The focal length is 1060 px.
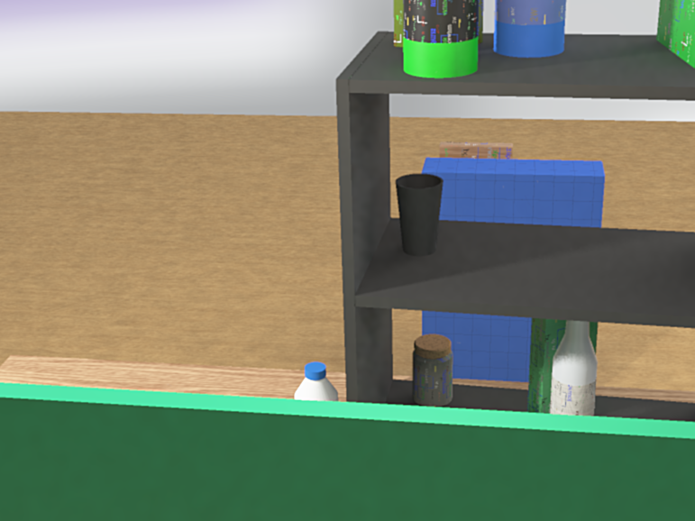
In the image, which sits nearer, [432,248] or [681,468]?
[681,468]

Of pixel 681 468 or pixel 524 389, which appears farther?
pixel 524 389

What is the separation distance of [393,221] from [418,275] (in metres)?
0.20

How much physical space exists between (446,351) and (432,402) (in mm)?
86

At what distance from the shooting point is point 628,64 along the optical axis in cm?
126.9

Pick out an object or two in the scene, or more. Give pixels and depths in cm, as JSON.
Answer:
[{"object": "cup", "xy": [419, 212], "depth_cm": 142.8}, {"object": "jar", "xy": [432, 370], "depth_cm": 159.0}]

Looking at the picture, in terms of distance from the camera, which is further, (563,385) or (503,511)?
(563,385)

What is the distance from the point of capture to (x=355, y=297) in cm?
135.2

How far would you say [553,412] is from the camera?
149.0 centimetres

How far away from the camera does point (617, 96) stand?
118.5 centimetres

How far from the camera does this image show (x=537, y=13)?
4.252ft

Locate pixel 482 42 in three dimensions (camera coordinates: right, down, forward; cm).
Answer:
(17.8, -28.7, 140.3)

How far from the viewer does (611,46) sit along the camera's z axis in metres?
1.36

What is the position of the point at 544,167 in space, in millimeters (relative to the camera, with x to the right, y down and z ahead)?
(532, -253, 2885)

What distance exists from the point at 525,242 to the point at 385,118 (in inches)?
10.37

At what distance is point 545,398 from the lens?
60.57 inches

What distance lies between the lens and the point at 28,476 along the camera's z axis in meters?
0.78

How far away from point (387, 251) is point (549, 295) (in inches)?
9.84
